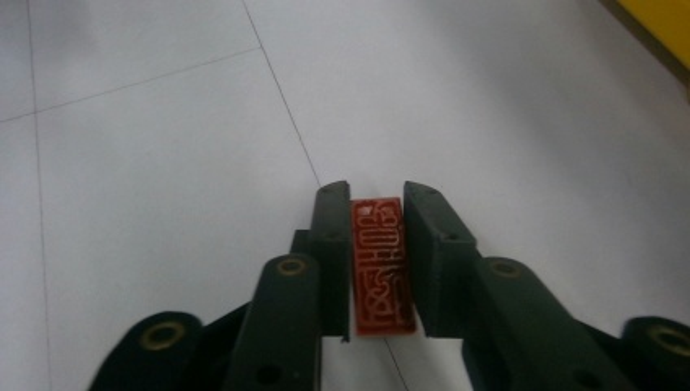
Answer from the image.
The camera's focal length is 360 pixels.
**What's the camera's distance to point [36, 241]?**
4.6 inches

**Of point [171, 92] and point [109, 224], which one is farther from the camera?**
point [171, 92]

**From where this photo was taken, how far away is point [519, 83]?**
5.7 inches

**Estimate how far from the lens point [539, 212] is.**
4.8 inches

**If I'm looking through this camera, how far away is point [513, 165]?**
5.1 inches

